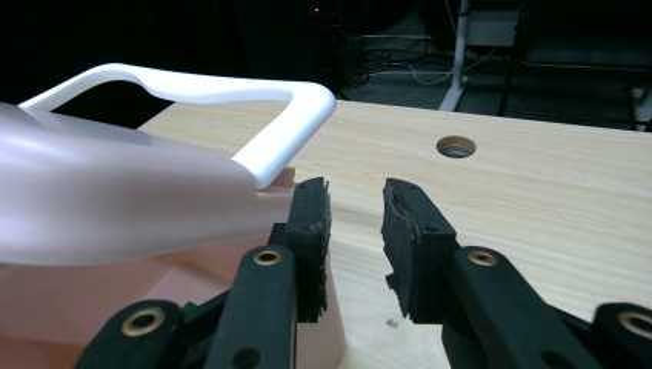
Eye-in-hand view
how far away is the spot at [409, 77] from the camera in this shot That's 74.6 inches.
Can you tell how far the spot at [403, 128] is from the camera? It's about 19.1 inches away.
which is deeper the spot at [108, 271] or the spot at [622, 113] I'd go with the spot at [622, 113].
distance from the spot at [108, 271] to the spot at [622, 113]? Roughly 72.5 inches.
How much is the distance from the spot at [643, 149] to the spot at [459, 102]? Roughly 52.6 inches in a straight line.
Camera-wise, the spot at [459, 102] or the spot at [643, 149], which is closer? The spot at [643, 149], by the look of it.
Estimate how far from the lens the spot at [317, 168] is. Somewhere near 17.6 inches.
Please compute the straight-line distance between the spot at [317, 168] and the spot at [403, 128]. The distance is about 5.6 inches.
